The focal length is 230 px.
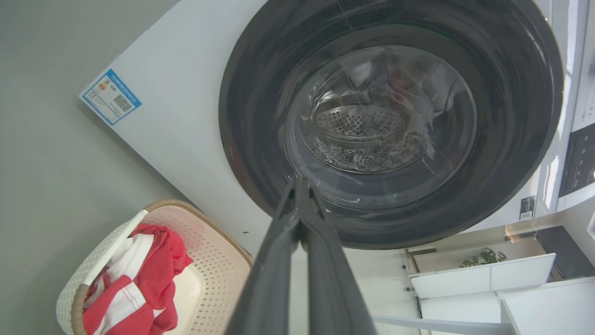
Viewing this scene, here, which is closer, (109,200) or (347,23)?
(347,23)

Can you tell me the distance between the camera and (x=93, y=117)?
0.436 meters

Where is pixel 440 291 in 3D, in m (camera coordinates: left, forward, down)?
(-1.195, 1.855, 0.965)

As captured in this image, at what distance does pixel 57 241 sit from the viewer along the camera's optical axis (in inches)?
13.17

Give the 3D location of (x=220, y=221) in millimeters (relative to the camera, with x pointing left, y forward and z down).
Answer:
(204, 585, 116)

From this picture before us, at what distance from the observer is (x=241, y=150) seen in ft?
1.262

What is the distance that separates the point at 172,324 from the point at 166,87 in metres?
0.402

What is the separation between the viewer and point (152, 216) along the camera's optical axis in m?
0.383

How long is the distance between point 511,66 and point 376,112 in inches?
7.04

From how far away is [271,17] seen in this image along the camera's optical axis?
26.3 centimetres

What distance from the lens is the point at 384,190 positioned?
0.467m

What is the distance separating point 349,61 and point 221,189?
36.0cm

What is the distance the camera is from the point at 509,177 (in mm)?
333

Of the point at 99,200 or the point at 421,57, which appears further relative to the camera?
the point at 99,200

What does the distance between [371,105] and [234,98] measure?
0.222m

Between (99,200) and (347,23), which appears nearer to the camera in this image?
(347,23)

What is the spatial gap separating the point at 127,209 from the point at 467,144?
62.9 centimetres

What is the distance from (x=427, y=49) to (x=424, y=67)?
27mm

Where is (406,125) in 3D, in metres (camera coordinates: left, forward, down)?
(-0.185, 0.385, -0.089)

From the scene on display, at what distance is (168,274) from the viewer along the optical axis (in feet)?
1.223

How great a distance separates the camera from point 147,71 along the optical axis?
1.161 ft
